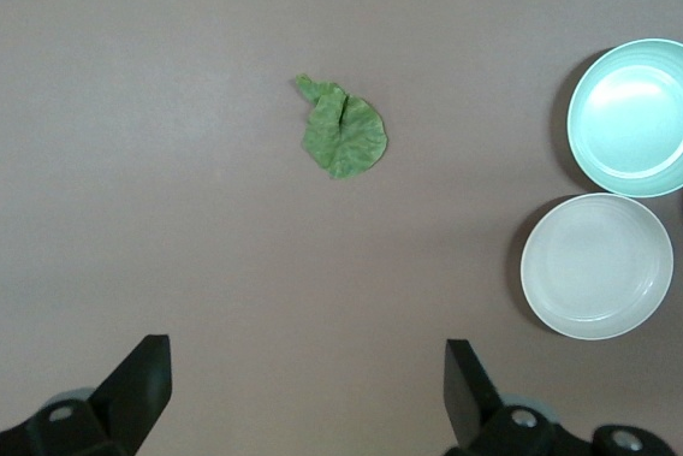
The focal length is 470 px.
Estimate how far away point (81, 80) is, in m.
0.611
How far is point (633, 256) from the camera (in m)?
0.619
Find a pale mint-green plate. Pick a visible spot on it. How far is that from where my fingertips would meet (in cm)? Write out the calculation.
Where the fingertips would meet: at (308, 362), depth ≈ 16.4 cm
Pale mint-green plate: at (642, 119), depth ≈ 60.1 cm
Forward = object depth − fingertip depth = 60.1 − 16.4 = 43.7 cm
Right of the fingertips ≈ 40.7 cm
Down from the fingertips ≈ -14.8 cm
Total distance = √(forward² + right² + down²) = √(43.7² + 40.7² + (-14.8)²) = 61.5 cm
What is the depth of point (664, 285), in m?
0.606
